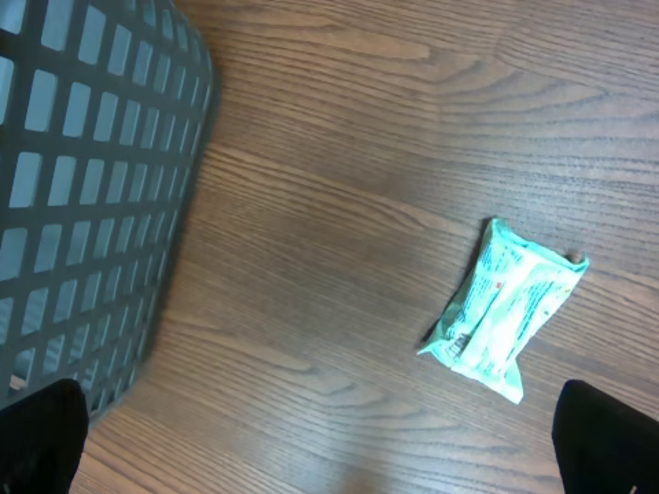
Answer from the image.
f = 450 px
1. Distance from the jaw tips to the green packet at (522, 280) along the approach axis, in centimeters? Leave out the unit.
22.4
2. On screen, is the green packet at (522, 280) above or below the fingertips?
above
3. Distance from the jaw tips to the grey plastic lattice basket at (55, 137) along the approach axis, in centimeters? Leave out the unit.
14.0
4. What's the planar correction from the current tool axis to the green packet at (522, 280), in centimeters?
right: 16.1; down: 9.9
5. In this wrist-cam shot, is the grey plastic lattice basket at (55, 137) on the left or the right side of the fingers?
left
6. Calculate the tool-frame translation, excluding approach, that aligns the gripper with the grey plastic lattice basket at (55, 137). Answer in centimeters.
left: 12.1; up: 2.7
